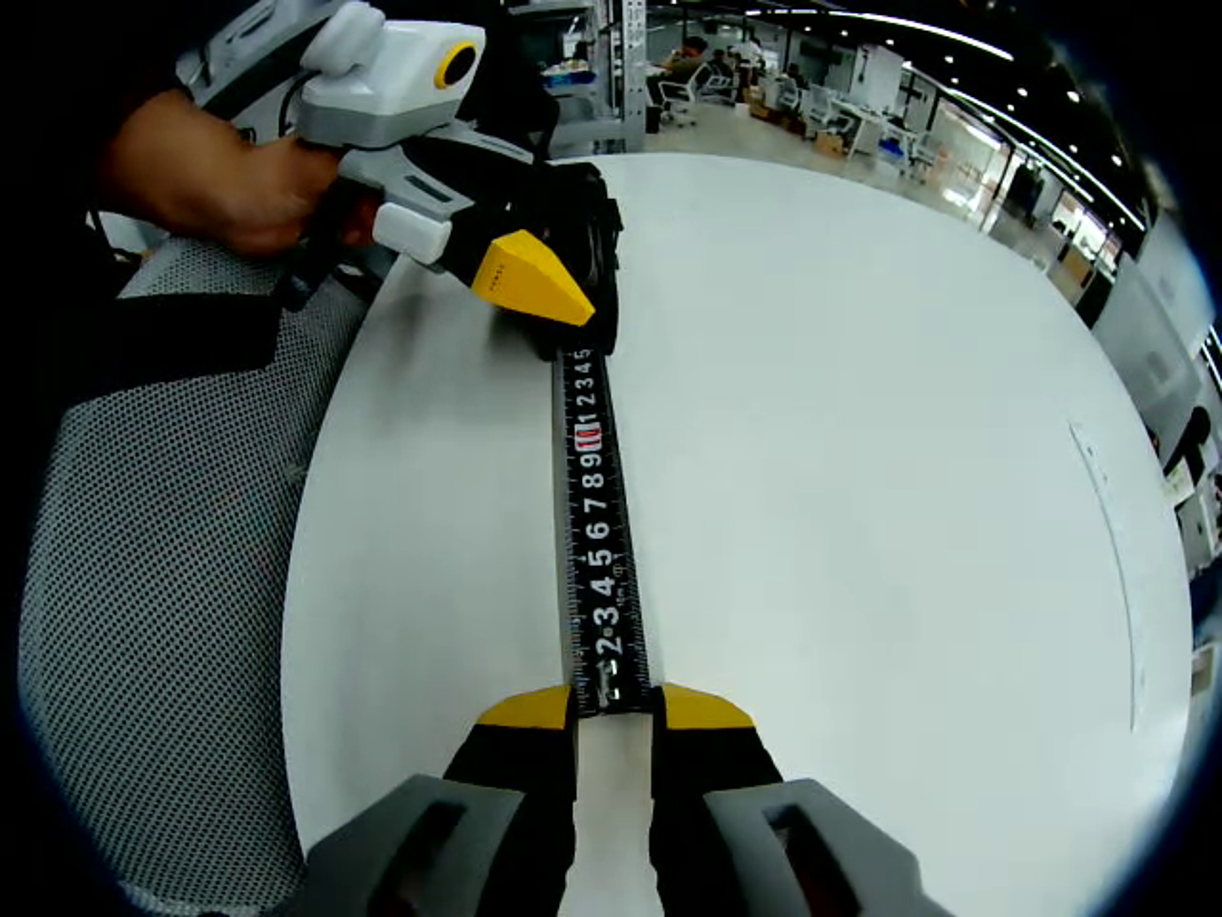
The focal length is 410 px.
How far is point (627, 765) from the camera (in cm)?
11.4
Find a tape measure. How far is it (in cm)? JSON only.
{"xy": [608, 658], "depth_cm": 11.1}
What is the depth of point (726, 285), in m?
0.220
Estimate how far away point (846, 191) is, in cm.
33.0
